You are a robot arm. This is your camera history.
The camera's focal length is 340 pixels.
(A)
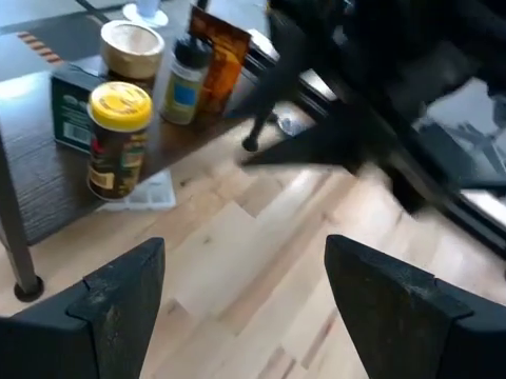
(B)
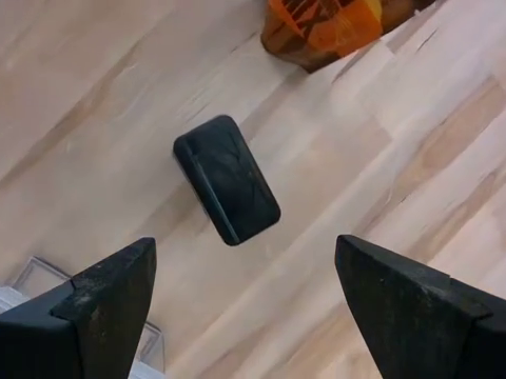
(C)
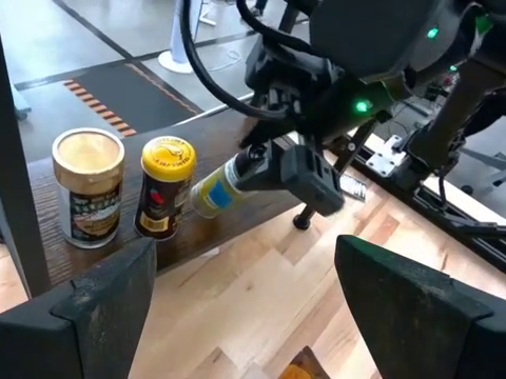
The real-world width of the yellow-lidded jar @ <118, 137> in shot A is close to 5 centimetres.
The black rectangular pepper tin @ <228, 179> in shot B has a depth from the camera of 16 centimetres.
